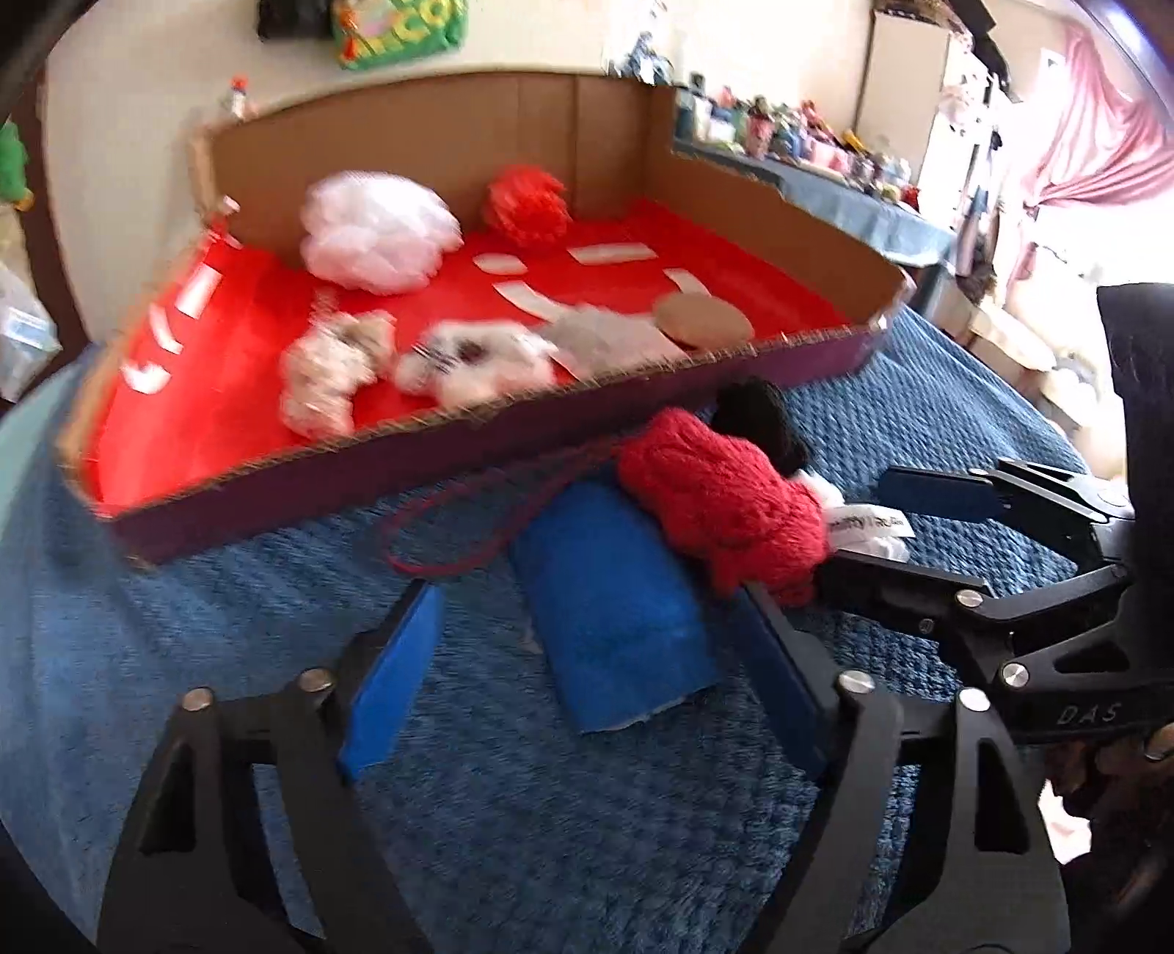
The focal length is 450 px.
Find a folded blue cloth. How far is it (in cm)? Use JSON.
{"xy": [613, 606], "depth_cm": 11.6}
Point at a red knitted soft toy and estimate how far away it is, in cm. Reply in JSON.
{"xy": [723, 503], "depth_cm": 11.9}
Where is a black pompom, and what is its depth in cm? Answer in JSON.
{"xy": [760, 423], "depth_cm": 14.8}
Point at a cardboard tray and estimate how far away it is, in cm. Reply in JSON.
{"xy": [470, 441], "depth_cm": 13.0}
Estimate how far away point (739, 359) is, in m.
0.15
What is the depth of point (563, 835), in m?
0.08
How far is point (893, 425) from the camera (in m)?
0.20
